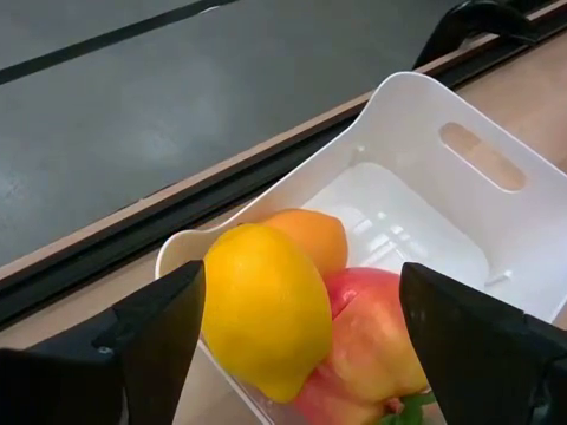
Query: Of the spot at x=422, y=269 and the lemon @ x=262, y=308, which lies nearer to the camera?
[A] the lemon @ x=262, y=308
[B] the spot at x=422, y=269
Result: B
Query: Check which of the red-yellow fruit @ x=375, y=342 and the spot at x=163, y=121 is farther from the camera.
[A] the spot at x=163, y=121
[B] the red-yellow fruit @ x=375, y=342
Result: A
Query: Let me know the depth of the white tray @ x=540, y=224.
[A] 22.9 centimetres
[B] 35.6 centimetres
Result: A
